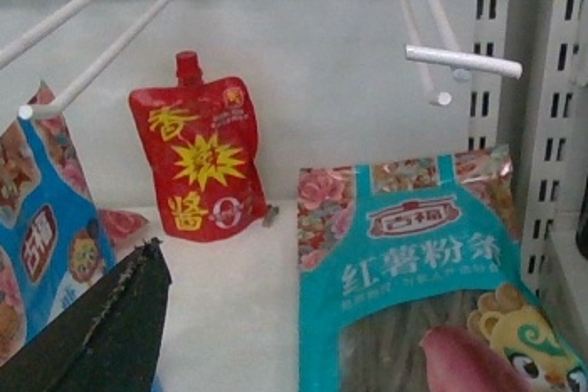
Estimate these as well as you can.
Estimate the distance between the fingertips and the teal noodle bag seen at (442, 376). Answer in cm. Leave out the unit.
34.4
